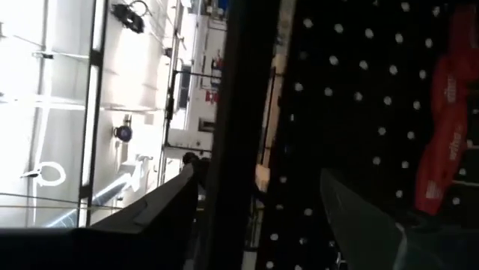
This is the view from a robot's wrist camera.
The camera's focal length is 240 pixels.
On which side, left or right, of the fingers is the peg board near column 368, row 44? right
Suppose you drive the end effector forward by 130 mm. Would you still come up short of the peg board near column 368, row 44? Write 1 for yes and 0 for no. 1
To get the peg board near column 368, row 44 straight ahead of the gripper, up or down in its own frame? up
